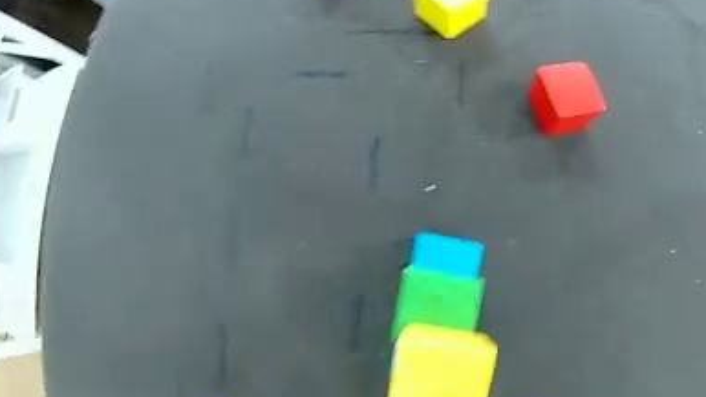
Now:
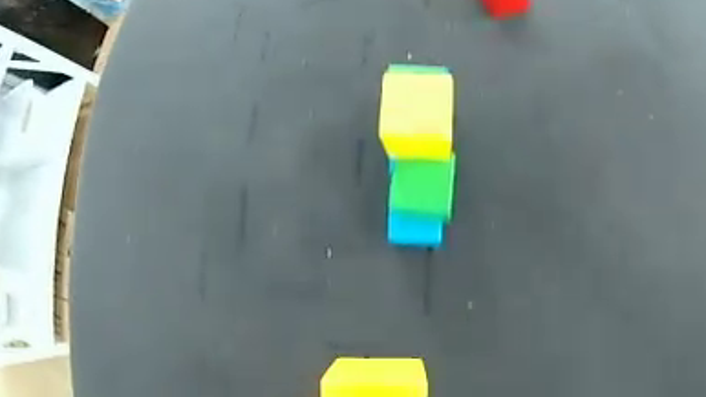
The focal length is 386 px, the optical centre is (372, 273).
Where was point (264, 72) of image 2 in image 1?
[244, 173]
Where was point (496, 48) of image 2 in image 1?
[543, 183]
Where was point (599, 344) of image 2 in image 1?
out of view
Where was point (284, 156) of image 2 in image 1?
[266, 299]
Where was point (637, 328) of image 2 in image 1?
out of view
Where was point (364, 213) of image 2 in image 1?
[358, 385]
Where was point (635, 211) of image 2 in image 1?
[653, 395]
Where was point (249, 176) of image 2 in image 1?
[226, 314]
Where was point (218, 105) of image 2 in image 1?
[189, 208]
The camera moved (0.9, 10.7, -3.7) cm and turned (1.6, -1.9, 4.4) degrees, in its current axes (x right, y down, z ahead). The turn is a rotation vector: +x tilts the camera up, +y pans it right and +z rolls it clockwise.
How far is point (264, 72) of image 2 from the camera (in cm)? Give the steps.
Match in image 1: (244, 173)
Lens distortion: too large to triangulate
Estimated depth ≈ 26.2 cm
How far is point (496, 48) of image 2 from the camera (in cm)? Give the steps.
Match in image 1: (543, 183)
Lens distortion: too large to triangulate
Estimated depth ≈ 22.9 cm
